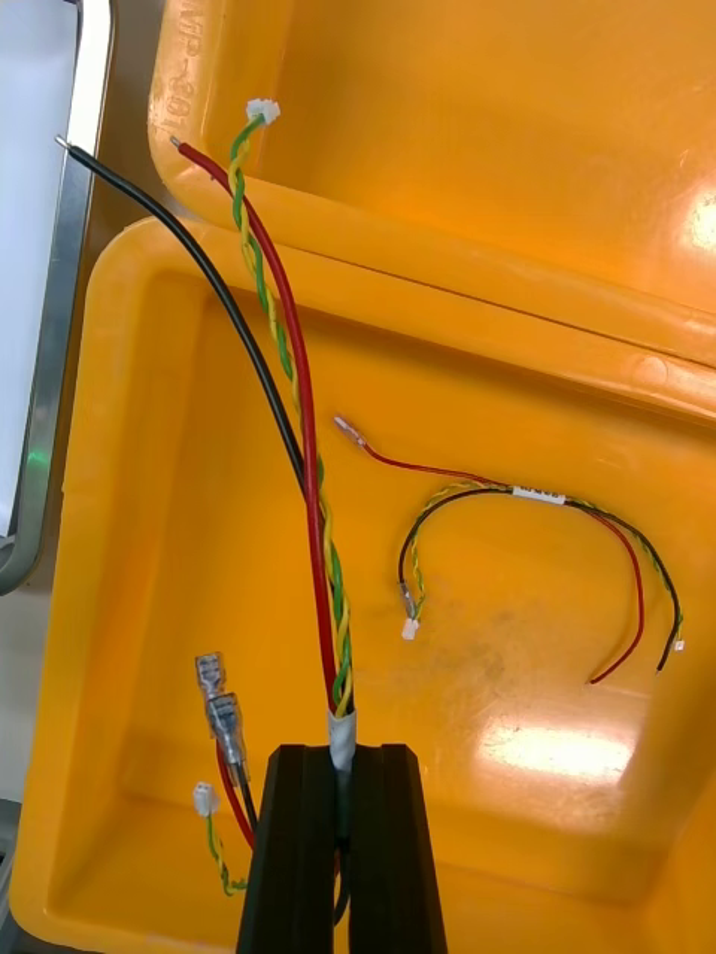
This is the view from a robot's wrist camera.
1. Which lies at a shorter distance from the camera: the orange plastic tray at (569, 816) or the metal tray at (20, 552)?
The metal tray
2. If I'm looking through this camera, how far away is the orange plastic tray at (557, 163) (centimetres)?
Approx. 22.1 cm
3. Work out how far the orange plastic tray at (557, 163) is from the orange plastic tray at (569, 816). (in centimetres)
Approx. 31.9 cm
